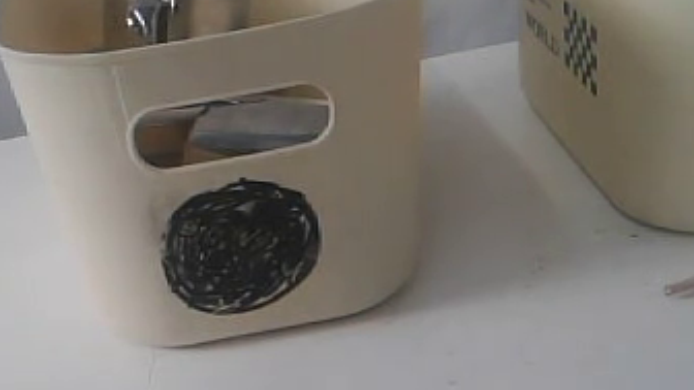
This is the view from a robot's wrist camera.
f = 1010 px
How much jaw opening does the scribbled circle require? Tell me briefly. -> About 2.7 inches, judging by the image.
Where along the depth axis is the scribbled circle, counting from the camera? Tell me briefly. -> Roughly 17.1 inches from the viewpoint.
